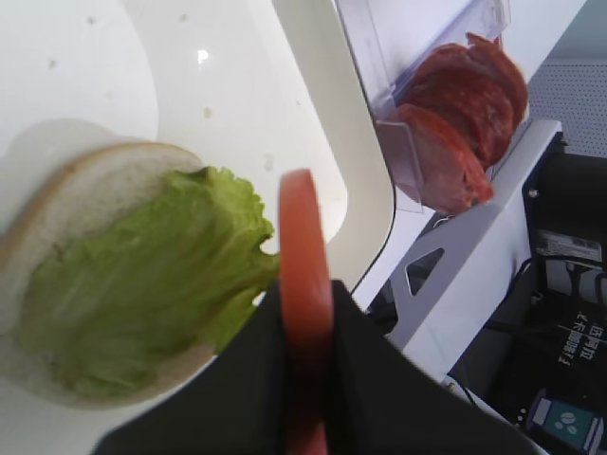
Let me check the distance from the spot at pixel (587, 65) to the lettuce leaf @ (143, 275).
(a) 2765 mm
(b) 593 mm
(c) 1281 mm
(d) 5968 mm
c

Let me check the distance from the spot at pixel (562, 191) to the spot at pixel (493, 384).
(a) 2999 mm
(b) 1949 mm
a

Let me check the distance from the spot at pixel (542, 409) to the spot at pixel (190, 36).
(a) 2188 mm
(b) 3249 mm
b

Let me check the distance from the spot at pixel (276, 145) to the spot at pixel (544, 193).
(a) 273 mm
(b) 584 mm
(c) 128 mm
a

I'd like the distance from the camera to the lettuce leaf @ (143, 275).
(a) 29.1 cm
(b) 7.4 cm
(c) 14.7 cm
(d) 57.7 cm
c

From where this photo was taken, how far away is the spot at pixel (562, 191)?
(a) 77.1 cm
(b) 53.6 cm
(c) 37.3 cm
c

